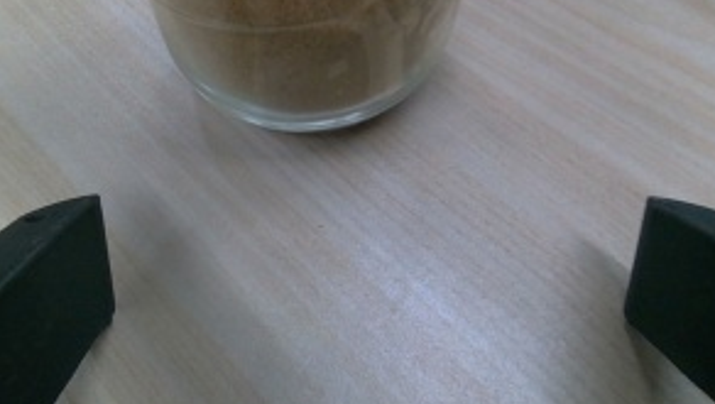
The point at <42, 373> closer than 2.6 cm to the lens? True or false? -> false
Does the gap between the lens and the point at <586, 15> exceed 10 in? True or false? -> false
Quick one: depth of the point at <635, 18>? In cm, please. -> In camera coordinates, the point at <635, 18> has a depth of 12.2 cm.
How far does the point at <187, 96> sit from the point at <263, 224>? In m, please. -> The real-world distance between the point at <263, 224> and the point at <187, 96> is approximately 0.033 m.
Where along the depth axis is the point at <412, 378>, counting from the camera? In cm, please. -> The distance from the camera to the point at <412, 378> is 8.6 cm.
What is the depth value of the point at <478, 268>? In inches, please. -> In camera coordinates, the point at <478, 268> has a depth of 3.7 in.
